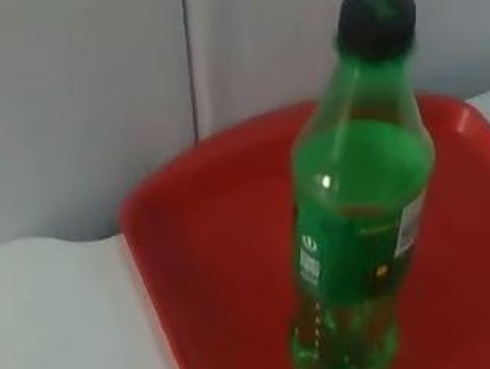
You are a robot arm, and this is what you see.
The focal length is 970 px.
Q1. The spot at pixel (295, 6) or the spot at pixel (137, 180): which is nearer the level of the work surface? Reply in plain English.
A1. The one that's lower is the spot at pixel (137, 180).

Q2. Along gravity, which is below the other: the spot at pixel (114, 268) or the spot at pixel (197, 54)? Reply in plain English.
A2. The one that's lower is the spot at pixel (114, 268).

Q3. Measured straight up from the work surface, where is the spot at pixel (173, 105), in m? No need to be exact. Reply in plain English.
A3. The spot at pixel (173, 105) is 0.07 m above the work surface.

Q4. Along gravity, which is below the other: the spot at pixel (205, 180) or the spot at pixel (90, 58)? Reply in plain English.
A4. Of the spot at pixel (205, 180) and the spot at pixel (90, 58), the spot at pixel (205, 180) is lower.

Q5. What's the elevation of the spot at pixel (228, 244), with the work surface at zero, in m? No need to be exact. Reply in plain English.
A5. Relative to the work surface, the height of the spot at pixel (228, 244) is 0.00 m.

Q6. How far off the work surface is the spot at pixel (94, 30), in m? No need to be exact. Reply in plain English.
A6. Measured up from the work surface, the spot at pixel (94, 30) is at 0.14 m.

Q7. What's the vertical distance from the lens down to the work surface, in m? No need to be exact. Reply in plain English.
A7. The camera is 0.46 m above the work surface.

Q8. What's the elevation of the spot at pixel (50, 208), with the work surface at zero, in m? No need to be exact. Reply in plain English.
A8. Relative to the work surface, the height of the spot at pixel (50, 208) is 0.02 m.

